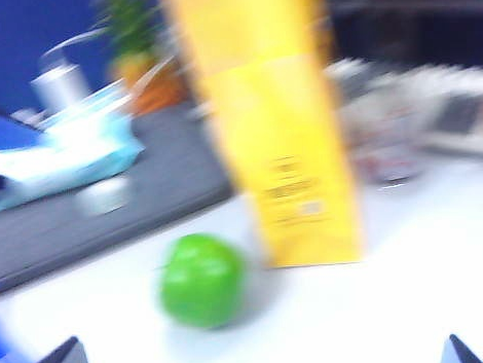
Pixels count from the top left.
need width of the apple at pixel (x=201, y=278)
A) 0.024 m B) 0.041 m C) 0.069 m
C

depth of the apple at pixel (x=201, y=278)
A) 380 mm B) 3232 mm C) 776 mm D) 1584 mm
A

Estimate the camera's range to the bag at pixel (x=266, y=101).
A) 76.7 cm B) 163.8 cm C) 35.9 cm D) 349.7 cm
C

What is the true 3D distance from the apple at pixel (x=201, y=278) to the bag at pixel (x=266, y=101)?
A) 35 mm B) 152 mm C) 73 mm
B

